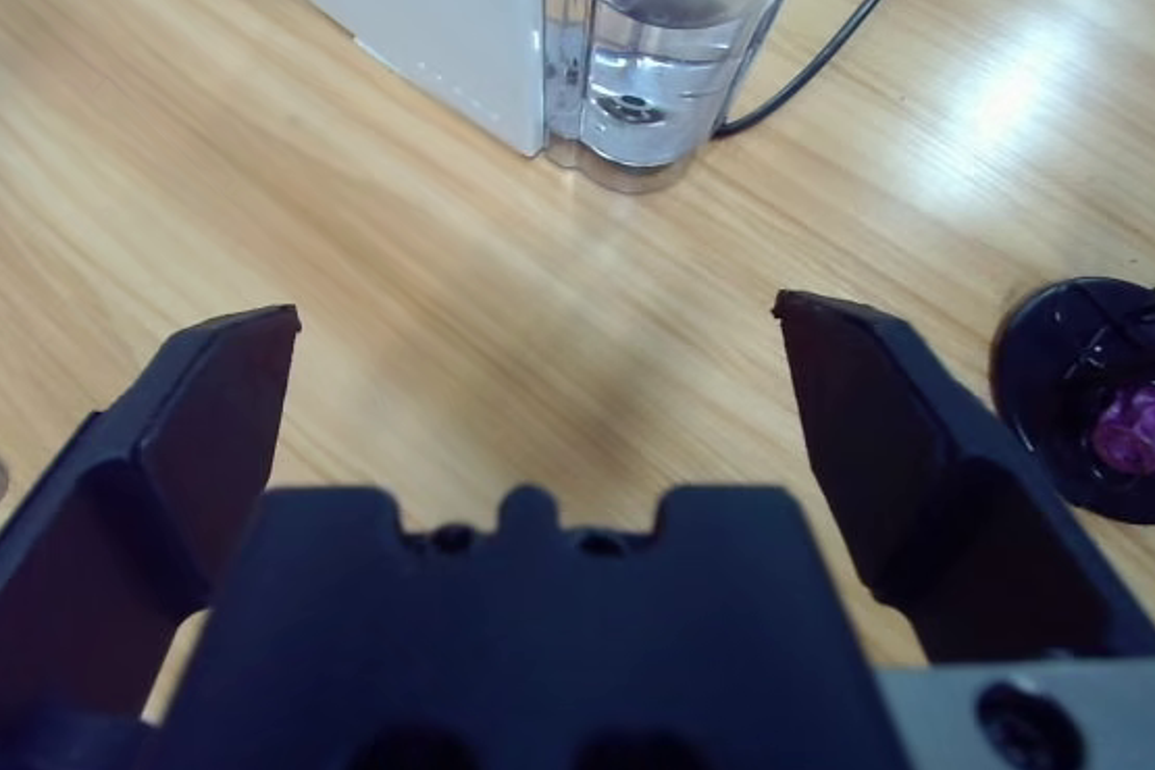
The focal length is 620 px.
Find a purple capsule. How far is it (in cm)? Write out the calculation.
Pixel: (1137, 421)
Edges: (1131, 390), (1131, 475)
Apparent size = 475 - 390 = 85 px
Real size: about 3.4 cm
Depth = focal length * real size / apparent size = 620 * 3.4 / 85 = 24.8 cm
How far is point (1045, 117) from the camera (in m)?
0.318
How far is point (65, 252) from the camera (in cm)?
30.7
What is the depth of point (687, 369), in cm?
28.4
